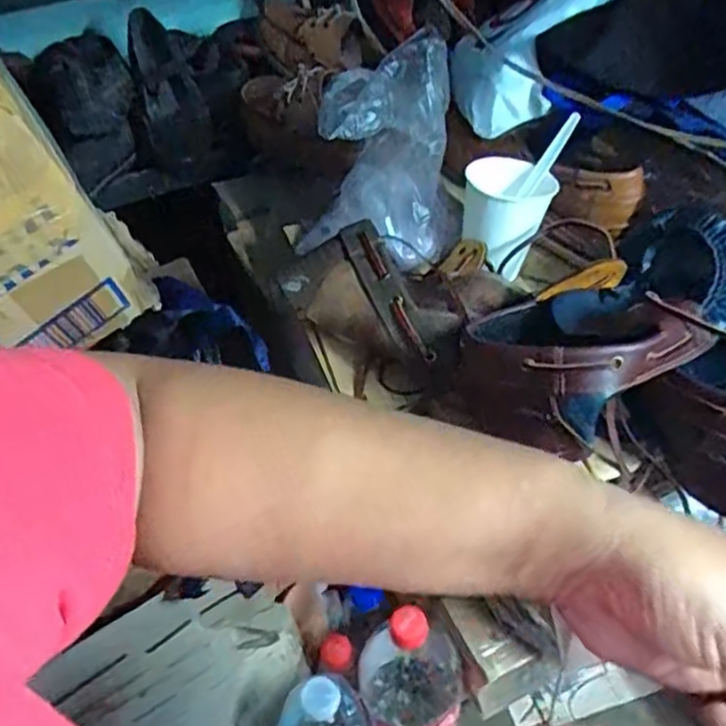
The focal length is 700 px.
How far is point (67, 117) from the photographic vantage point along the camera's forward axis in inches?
29.19

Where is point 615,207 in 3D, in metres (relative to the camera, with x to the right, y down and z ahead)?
(0.212, -0.131, 0.591)

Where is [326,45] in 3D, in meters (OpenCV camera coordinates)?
(-0.041, -0.354, 0.782)

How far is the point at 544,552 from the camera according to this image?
0.268 meters

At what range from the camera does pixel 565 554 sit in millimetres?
264

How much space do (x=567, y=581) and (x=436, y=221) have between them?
41.7 centimetres

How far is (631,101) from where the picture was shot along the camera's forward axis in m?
0.579

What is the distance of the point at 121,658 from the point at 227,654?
0.094m

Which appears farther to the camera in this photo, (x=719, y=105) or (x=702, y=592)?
(x=719, y=105)

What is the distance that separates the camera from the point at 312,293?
0.531m

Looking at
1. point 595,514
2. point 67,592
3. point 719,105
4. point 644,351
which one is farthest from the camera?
point 719,105

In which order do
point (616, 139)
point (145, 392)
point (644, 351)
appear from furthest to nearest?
point (616, 139), point (644, 351), point (145, 392)

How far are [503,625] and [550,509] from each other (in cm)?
42.7

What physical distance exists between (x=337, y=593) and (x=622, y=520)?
0.538 m

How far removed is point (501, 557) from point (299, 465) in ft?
0.283

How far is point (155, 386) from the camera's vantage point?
29.3cm

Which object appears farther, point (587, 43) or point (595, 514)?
point (587, 43)

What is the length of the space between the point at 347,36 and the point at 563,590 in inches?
27.24

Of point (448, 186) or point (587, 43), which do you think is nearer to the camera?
point (587, 43)

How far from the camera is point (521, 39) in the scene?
62.3 centimetres

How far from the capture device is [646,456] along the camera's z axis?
0.473 meters

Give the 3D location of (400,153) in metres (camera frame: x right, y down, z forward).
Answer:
(0.032, -0.180, 0.602)

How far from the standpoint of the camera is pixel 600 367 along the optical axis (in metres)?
0.394
